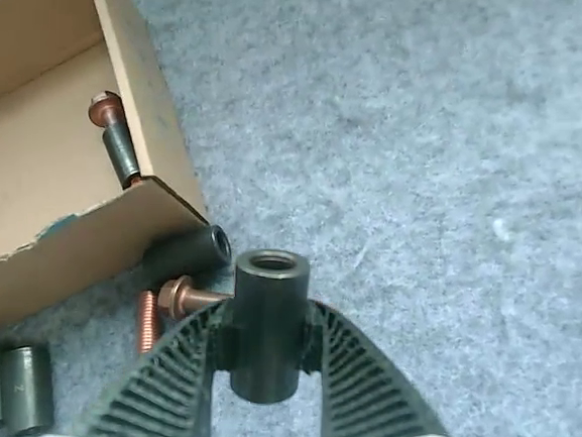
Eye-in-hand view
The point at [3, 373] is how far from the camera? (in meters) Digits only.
0.199
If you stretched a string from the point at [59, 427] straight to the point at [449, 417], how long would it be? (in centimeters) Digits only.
16.0
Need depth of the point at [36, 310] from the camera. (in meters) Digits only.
0.218
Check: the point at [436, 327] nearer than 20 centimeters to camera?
yes
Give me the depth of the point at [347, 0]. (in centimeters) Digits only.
23.8
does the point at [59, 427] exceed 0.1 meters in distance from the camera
yes
